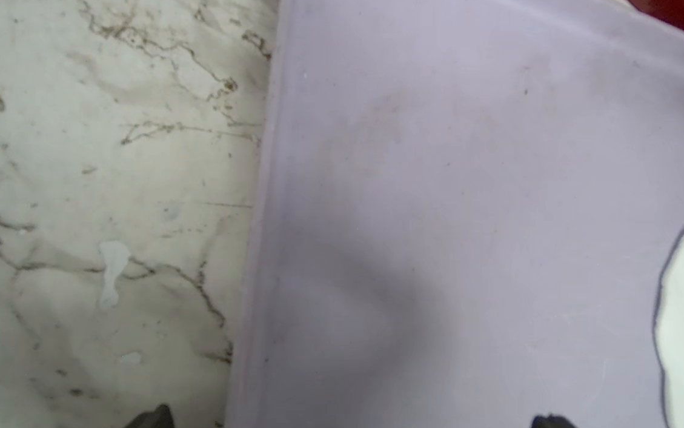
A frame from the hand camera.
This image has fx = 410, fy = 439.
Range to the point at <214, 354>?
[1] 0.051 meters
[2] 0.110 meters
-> 2
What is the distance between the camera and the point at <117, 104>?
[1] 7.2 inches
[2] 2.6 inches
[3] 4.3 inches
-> 3
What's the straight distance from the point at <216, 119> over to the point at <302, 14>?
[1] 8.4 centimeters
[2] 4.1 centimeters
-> 2
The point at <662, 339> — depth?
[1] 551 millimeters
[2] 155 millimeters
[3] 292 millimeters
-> 2
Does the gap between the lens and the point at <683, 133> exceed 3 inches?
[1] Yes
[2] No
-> 1
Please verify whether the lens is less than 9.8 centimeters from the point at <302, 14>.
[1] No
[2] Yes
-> 1
